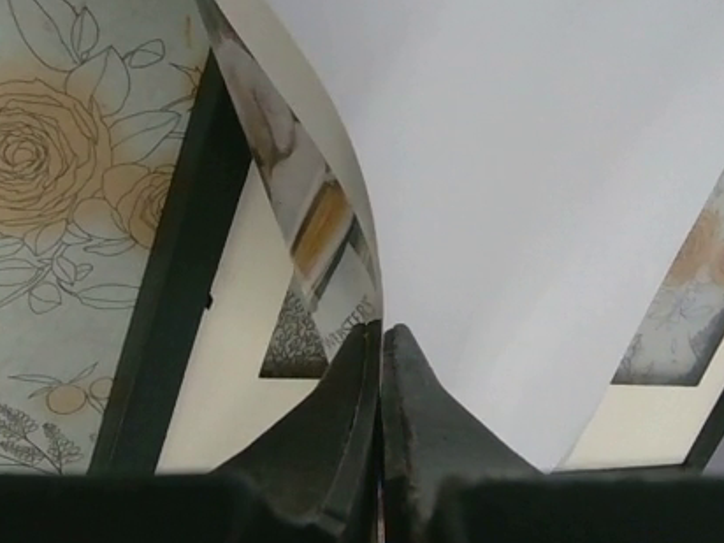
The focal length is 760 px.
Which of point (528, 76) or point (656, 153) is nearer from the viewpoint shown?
point (528, 76)

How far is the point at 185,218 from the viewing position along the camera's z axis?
0.217 meters

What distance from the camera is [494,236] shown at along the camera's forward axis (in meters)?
0.267

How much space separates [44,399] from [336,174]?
127mm

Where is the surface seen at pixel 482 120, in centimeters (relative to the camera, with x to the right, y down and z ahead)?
(4.0, -5.0, 24.6)

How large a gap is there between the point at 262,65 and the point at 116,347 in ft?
0.376

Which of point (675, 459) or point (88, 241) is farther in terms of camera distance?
point (675, 459)

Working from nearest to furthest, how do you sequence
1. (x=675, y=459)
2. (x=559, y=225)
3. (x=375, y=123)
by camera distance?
(x=375, y=123) < (x=559, y=225) < (x=675, y=459)

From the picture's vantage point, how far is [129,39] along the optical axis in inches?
7.46

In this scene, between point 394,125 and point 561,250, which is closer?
point 394,125

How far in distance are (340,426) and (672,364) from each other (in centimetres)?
33.5

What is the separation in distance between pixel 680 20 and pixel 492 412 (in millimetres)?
163

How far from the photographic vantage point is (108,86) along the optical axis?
19.2cm

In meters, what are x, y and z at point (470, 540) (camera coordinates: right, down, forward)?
(0.005, 0.012, 0.033)

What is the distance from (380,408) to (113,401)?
0.525ft

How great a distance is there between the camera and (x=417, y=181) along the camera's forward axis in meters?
0.245

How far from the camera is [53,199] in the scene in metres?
0.200

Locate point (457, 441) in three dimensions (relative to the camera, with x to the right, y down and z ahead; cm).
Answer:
(1.1, 1.9, 8.7)

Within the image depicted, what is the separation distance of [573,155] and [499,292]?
0.183 ft

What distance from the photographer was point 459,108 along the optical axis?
24.1 centimetres

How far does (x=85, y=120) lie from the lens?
19.4 cm

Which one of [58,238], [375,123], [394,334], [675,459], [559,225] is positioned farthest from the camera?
[675,459]

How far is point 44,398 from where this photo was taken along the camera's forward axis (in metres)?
0.227
